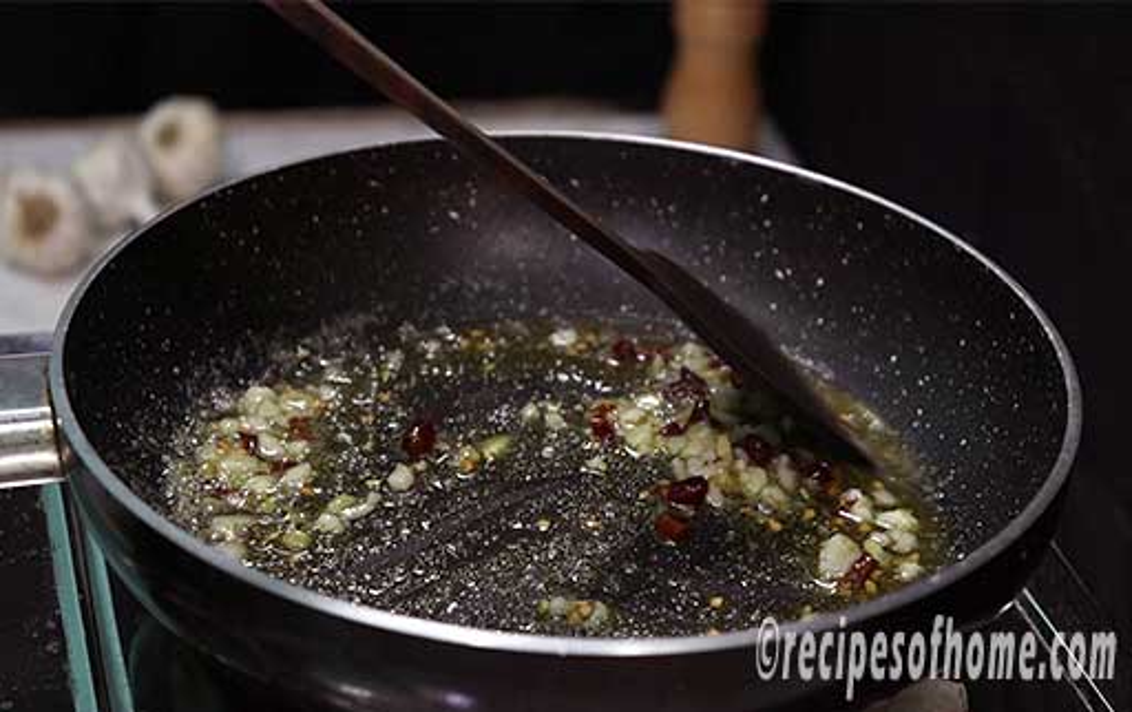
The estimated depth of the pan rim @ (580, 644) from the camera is 519 mm.
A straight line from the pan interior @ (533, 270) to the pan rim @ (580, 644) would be 243 mm long.
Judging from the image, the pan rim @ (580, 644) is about 226 mm long.
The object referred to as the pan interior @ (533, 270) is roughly 276 mm long.
